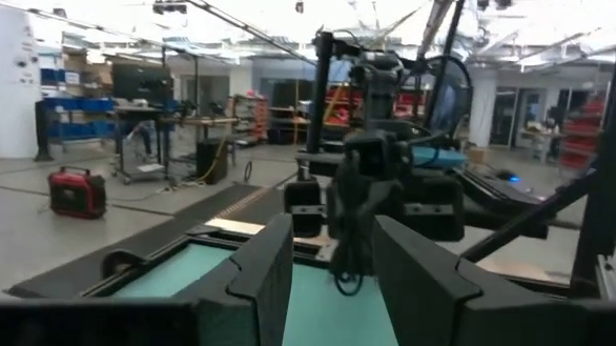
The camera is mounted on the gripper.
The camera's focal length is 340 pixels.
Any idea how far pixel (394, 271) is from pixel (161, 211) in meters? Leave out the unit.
3.45

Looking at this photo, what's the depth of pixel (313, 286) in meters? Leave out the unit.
0.59

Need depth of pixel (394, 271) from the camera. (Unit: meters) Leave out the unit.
0.09

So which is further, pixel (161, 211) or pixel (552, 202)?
pixel (161, 211)

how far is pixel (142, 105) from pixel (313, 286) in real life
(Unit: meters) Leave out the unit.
4.14

